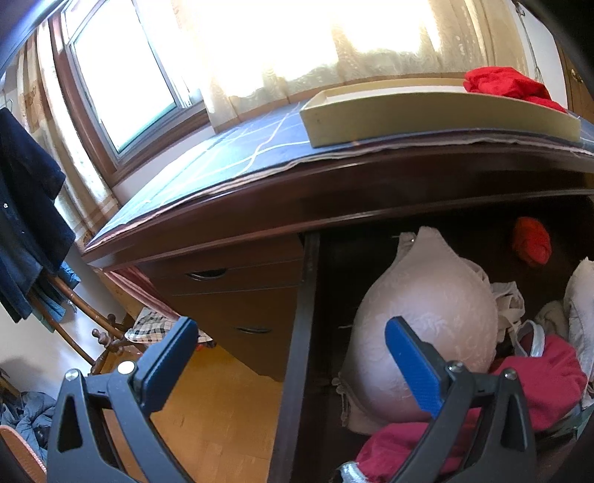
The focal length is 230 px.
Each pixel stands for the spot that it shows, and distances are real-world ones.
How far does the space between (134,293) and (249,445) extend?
0.65 meters

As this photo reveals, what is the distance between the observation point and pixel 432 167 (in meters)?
0.12

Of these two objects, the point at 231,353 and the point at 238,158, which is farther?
the point at 231,353

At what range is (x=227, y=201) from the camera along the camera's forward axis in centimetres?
16.5

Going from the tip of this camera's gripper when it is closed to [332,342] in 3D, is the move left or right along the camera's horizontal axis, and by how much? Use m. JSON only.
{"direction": "right", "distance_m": 0.037}

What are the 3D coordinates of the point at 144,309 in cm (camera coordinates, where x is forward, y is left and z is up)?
(112.8, 87.3, -33.0)

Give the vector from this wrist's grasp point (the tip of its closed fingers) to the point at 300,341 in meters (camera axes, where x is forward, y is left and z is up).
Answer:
(0.001, -0.006, -0.018)

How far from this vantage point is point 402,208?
0.507 feet

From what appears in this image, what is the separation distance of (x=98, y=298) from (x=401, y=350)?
5.034 ft

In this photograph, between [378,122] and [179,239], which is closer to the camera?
[378,122]

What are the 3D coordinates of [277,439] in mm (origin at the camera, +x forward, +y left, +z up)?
(89, 7, -96)

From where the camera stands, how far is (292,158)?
0.502ft

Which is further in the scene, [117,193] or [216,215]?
[117,193]

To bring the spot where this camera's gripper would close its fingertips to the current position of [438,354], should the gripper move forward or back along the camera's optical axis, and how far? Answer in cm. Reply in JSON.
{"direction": "back", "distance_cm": 6.5}

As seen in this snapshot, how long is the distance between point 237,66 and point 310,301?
70.6cm

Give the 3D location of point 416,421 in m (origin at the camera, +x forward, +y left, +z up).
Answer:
(0.090, -0.073, -0.098)

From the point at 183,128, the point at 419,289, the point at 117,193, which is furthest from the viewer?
the point at 117,193

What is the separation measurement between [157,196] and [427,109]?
11.48 inches

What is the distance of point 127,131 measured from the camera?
79.8 centimetres

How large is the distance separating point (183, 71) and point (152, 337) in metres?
1.12

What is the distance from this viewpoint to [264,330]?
0.41 m

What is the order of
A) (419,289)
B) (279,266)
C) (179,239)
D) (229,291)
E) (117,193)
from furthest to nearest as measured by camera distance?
1. (117,193)
2. (229,291)
3. (279,266)
4. (179,239)
5. (419,289)

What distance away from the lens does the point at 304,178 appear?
0.14 meters

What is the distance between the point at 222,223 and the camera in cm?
18.7

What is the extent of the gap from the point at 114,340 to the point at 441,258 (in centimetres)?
129.4

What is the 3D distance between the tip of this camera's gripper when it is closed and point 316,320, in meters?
0.03

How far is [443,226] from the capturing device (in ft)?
0.81
